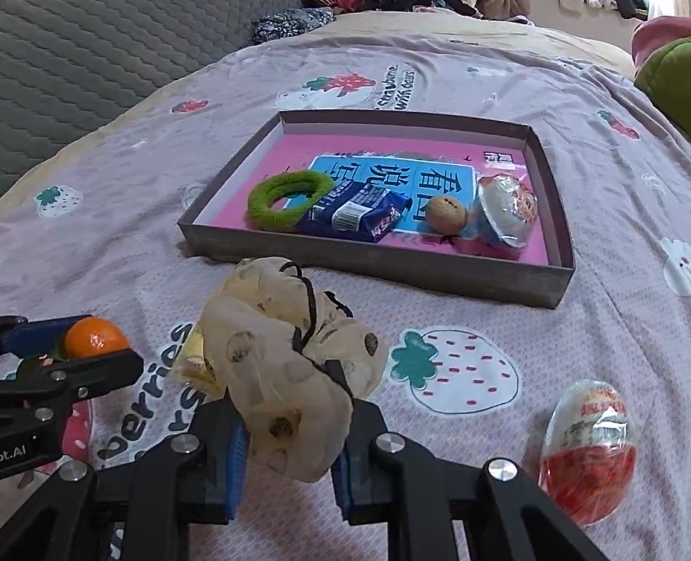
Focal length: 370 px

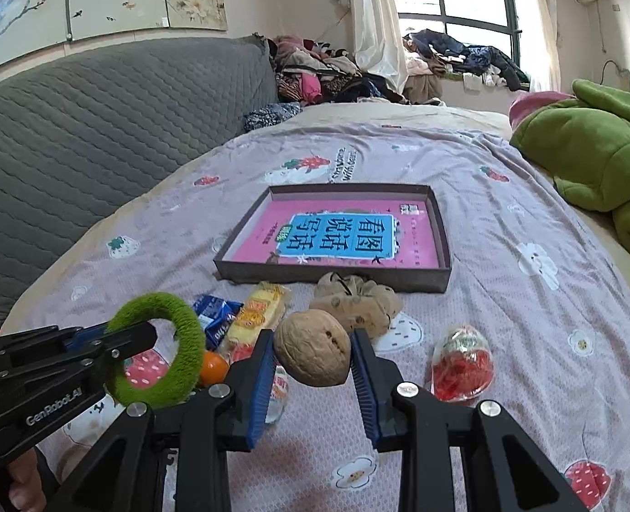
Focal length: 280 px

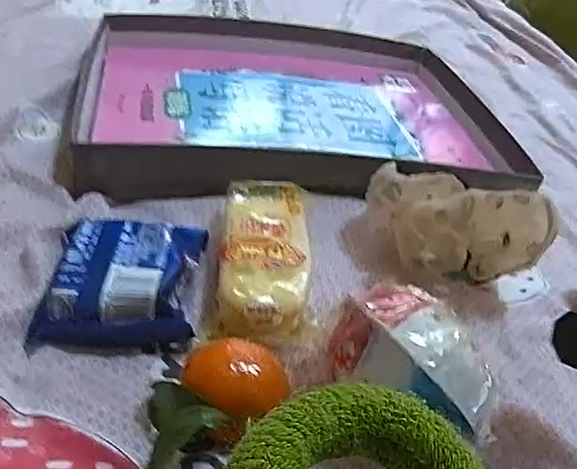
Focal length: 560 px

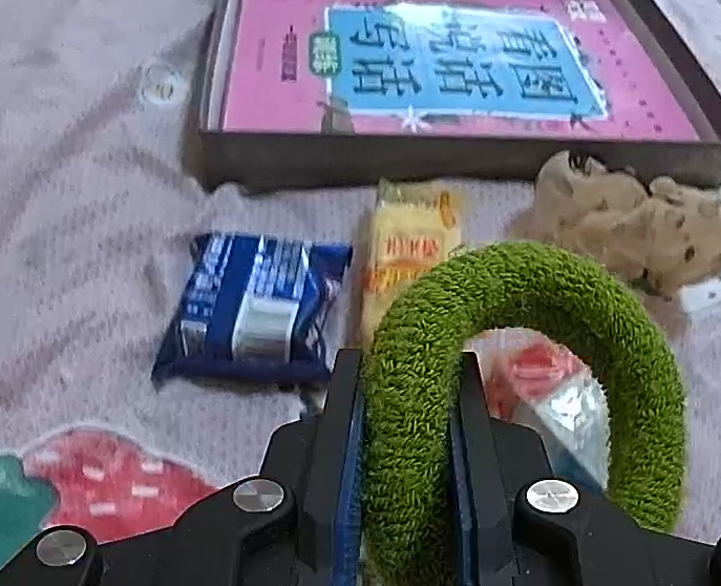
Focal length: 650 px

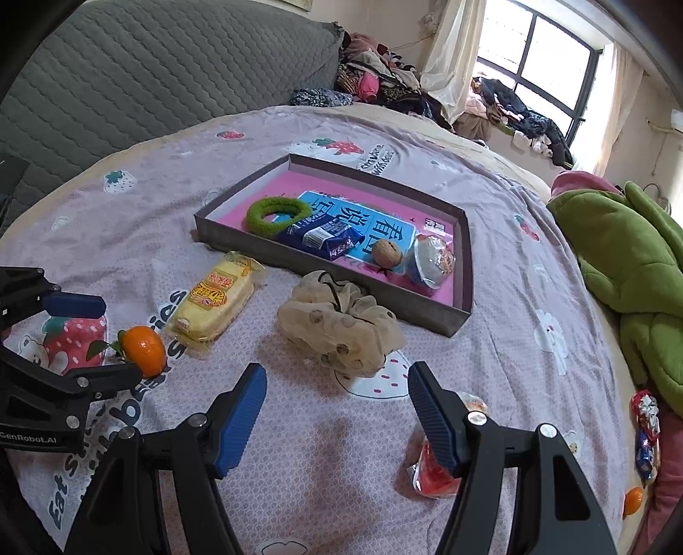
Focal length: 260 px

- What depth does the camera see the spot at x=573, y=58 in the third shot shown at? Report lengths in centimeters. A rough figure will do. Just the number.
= 79
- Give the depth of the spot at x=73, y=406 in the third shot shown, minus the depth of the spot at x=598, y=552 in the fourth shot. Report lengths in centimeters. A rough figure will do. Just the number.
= 12
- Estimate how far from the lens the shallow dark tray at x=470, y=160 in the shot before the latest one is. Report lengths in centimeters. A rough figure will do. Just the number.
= 31
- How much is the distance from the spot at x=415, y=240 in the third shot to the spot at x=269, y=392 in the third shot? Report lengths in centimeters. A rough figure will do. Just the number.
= 11
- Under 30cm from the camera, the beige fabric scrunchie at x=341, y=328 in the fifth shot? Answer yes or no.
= Yes.
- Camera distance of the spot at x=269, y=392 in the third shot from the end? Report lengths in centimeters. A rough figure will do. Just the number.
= 19
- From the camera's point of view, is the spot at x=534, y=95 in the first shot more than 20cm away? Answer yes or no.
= Yes.
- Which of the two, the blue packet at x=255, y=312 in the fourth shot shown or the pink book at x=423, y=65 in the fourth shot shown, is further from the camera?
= pink book
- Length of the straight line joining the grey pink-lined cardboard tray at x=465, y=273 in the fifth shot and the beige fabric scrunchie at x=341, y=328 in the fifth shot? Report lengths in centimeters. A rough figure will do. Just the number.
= 20
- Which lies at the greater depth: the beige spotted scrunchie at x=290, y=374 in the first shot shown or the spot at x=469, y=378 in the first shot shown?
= spot at x=469, y=378 in the first shot shown
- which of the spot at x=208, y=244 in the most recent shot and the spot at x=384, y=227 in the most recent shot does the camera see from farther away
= spot at x=384, y=227 in the most recent shot
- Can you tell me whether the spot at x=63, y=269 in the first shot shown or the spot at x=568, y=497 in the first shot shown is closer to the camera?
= spot at x=568, y=497 in the first shot shown
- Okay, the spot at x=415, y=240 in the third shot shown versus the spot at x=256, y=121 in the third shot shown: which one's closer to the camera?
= spot at x=415, y=240 in the third shot shown
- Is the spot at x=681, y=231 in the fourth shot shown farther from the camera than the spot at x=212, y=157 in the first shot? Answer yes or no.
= No.
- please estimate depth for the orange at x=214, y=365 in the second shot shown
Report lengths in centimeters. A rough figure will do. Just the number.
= 23
